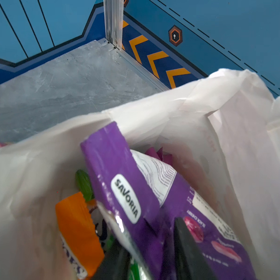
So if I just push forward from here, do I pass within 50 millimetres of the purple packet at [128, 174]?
yep
